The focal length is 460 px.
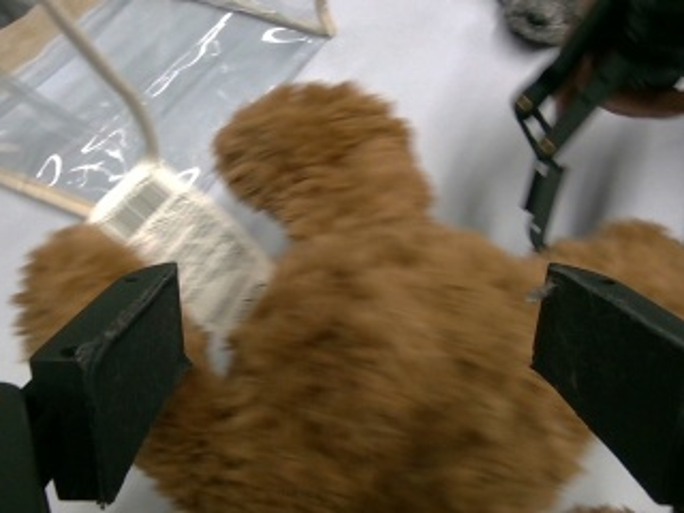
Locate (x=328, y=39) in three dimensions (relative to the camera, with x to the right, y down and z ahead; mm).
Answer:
(-12, -185, 393)

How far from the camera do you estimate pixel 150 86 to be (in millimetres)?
358

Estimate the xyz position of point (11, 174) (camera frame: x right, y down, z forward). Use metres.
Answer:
(-0.230, -0.057, 0.307)

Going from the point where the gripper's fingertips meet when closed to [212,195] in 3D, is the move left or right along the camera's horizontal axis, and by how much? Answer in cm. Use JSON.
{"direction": "left", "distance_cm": 9.1}

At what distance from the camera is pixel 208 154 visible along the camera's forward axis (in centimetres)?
32.3

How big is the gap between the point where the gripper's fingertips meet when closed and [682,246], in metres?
0.160

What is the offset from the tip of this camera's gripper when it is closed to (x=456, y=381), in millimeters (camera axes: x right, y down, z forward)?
(30, 31, 27)

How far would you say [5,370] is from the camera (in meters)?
0.240

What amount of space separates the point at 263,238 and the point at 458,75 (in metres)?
0.212

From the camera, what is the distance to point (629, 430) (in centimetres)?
7.6

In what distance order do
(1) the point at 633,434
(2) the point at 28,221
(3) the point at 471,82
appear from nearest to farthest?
(1) the point at 633,434
(2) the point at 28,221
(3) the point at 471,82

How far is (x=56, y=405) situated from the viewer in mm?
60

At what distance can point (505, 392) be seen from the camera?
14.1 centimetres

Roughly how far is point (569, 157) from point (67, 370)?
34.7 centimetres

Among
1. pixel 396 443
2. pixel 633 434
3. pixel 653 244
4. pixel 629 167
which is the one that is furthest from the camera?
pixel 629 167

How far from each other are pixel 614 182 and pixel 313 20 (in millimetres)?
272

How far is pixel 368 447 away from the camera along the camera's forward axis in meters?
0.136

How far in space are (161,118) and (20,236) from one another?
5.04 inches

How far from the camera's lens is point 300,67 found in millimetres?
374

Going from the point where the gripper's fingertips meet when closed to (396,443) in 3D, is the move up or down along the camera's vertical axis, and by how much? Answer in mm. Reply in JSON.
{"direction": "down", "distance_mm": 48}

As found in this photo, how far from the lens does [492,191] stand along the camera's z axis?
315 mm

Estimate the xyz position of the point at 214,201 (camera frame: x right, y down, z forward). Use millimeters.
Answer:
(-84, -36, 302)

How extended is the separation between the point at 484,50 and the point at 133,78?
0.289 metres

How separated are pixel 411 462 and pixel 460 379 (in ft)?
0.093

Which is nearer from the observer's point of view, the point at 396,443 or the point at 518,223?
the point at 396,443

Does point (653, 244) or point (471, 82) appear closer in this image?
point (653, 244)

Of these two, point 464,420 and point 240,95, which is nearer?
point 464,420
